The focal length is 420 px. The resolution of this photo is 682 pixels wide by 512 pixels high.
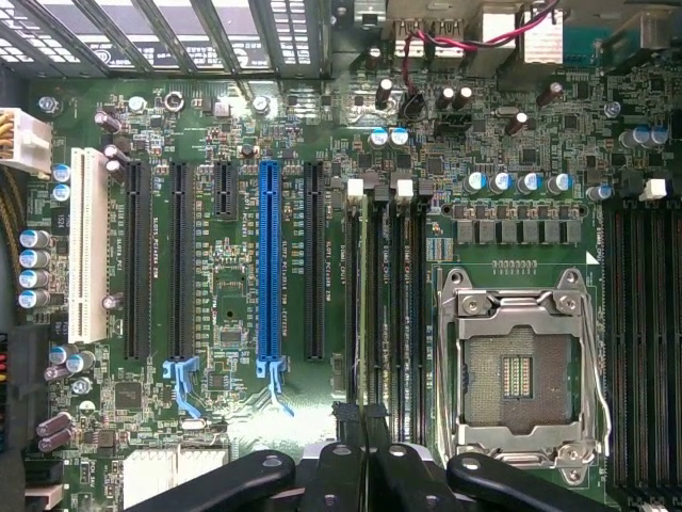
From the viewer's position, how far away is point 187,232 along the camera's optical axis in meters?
0.197

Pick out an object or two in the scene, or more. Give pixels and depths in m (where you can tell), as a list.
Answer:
- ram (363, 300)
- processor socket (519, 368): 0.198 m

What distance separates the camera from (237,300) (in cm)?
19.8

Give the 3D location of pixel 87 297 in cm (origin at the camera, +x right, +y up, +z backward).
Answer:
(-11.2, -1.6, -18.4)

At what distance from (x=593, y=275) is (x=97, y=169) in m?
0.238

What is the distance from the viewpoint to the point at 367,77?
20.3 cm

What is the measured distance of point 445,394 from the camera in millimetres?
197

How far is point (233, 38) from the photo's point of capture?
6.66 inches

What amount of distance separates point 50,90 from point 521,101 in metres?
0.228

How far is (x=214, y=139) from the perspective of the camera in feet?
0.656

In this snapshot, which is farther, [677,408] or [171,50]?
[677,408]

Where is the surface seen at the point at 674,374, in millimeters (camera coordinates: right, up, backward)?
(162, -55, -201)

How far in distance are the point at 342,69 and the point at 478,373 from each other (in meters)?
0.159

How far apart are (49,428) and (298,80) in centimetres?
19.7

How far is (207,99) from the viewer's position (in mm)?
200

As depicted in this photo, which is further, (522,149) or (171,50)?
(522,149)

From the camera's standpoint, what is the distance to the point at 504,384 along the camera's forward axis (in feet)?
0.647
